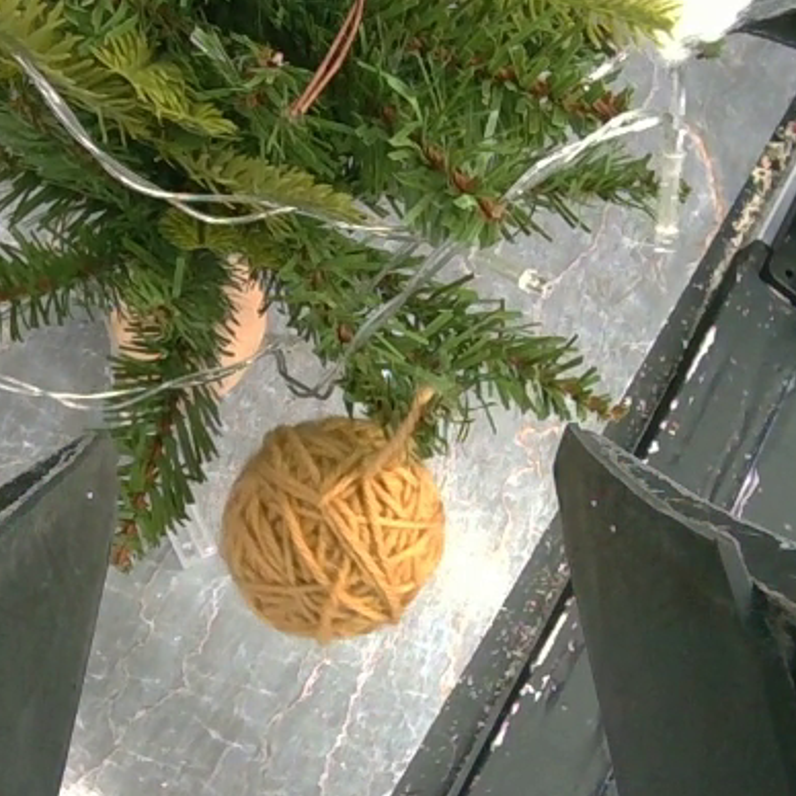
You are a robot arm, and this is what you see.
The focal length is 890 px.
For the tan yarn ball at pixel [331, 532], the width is 51 millimetres.
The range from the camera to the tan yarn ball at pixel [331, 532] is 195 millimetres.
